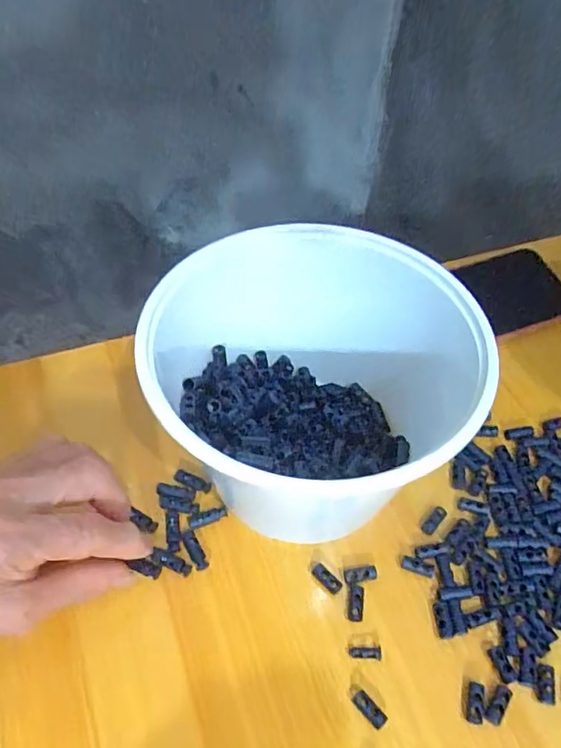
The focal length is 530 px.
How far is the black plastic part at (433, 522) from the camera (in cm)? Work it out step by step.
Edge pixels: (442, 507), (423, 533)
Real span ≈ 2.0 cm
Apparent span = √((442 - 423)² + (533 - 507)²) = 32 px
Distance = focal length · real span / apparent span = 530 · 2.0 / 32 = 33.1 cm
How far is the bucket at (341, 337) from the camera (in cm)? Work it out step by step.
Edge pixels: (192, 456), (442, 266)
Real span ≈ 17.3 cm
Apparent span = √((442 - 192)² + (456 - 266)²) = 314 px
Distance = focal length · real span / apparent span = 530 · 17.3 / 314 = 29.2 cm
